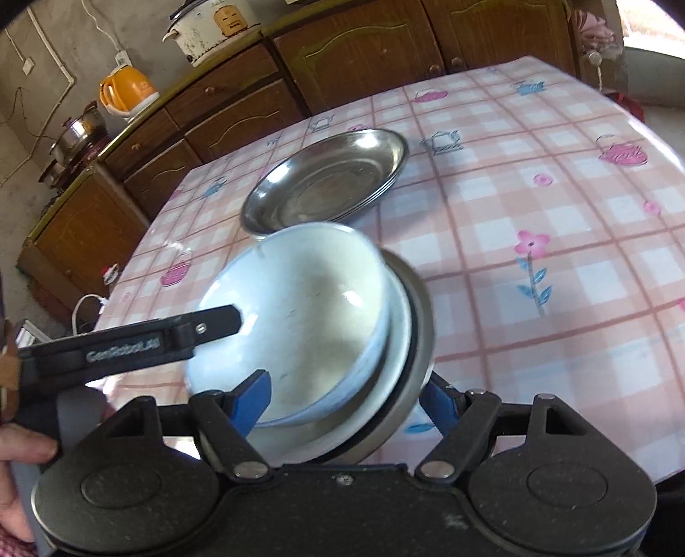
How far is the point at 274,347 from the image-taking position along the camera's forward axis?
16.6 centimetres

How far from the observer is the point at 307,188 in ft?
1.182

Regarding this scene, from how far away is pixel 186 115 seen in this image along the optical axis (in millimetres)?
689

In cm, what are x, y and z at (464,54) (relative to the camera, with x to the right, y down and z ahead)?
(26.6, -54.3, 51.1)

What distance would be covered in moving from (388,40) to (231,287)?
673mm

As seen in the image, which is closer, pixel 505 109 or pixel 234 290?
pixel 234 290

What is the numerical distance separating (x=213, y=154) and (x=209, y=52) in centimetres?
32.5

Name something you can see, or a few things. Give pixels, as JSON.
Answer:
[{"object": "white bowl", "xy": [300, 317]}, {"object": "metal dish", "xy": [418, 339]}, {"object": "white plate", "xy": [396, 343]}]

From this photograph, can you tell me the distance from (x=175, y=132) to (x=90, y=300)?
2.420 ft

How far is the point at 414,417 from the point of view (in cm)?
16.5

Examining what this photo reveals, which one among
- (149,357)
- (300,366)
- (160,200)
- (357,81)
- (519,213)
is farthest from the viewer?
(160,200)

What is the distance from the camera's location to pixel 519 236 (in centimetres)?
20.6

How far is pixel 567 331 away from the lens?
0.501 feet

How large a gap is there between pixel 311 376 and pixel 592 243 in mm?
209

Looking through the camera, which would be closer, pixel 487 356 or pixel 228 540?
pixel 228 540

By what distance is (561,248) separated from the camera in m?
0.184

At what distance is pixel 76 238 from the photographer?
0.826 m

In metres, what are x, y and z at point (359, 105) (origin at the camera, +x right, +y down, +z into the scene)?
(0.028, -0.349, 0.495)
